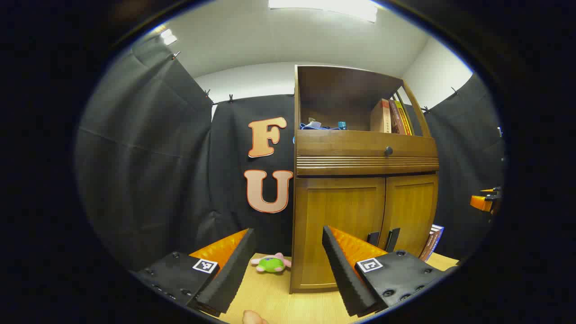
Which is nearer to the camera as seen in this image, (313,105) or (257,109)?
(313,105)

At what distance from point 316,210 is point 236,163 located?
29.30 inches

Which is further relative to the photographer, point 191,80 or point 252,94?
point 252,94

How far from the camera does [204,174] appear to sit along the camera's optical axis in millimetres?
813

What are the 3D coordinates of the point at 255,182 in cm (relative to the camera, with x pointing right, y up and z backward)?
(-20.9, -13.7, -90.0)

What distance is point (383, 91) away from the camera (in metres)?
0.612

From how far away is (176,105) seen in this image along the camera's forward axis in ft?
1.828

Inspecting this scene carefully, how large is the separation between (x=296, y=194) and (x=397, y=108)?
65.8cm

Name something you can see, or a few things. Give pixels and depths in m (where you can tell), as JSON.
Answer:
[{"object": "table", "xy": [270, 297]}, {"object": "green plush toy", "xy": [271, 263], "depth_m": 0.570}, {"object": "shoe cabinet", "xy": [364, 180], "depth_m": 0.343}]

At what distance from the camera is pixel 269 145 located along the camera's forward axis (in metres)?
0.932

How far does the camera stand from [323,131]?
364mm

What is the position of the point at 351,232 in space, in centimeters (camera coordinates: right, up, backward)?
(17.3, -21.2, -32.2)

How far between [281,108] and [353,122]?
1.723ft

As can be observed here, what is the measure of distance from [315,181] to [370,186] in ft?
0.505

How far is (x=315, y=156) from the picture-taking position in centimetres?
35.6

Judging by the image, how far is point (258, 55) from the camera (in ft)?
4.758

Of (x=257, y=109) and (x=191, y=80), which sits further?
(x=257, y=109)

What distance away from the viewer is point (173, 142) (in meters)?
0.570
